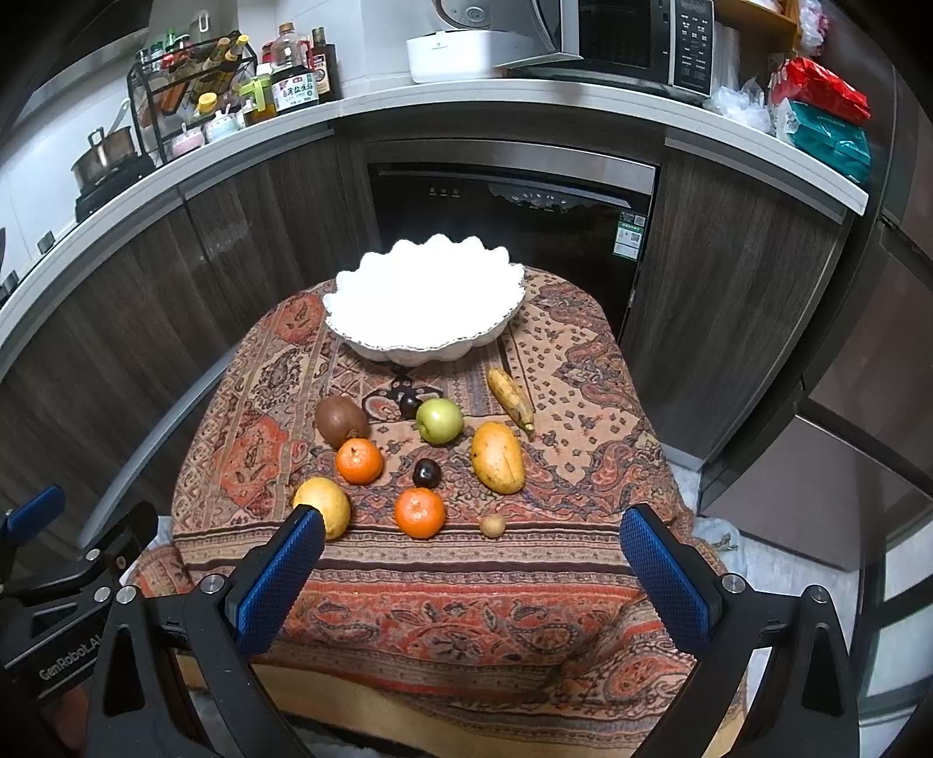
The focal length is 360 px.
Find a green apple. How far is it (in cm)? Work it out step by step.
Position in the image: (439, 420)
Endpoints: (432, 398), (446, 443)
Size in pixels = sqrt((446 - 432)^2 + (443 - 398)^2) = 47 px
True size ≈ 4.9 cm
Distance from the camera = focal length * true size / size in pixels = 360 * 4.9 / 47 = 37.5 cm
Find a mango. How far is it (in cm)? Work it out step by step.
Position in the image: (498, 458)
Endpoints: (491, 421), (502, 494)
Size in pixels = sqrt((502 - 491)^2 + (494 - 421)^2) = 74 px
True size ≈ 7.3 cm
Distance from the camera = focal length * true size / size in pixels = 360 * 7.3 / 74 = 35.5 cm
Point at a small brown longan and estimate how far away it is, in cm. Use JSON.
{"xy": [493, 525], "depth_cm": 30.3}
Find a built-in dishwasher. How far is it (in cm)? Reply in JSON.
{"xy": [514, 232], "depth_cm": 62.7}
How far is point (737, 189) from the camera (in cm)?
35.0
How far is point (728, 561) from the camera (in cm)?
24.3
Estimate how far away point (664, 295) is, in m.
0.555
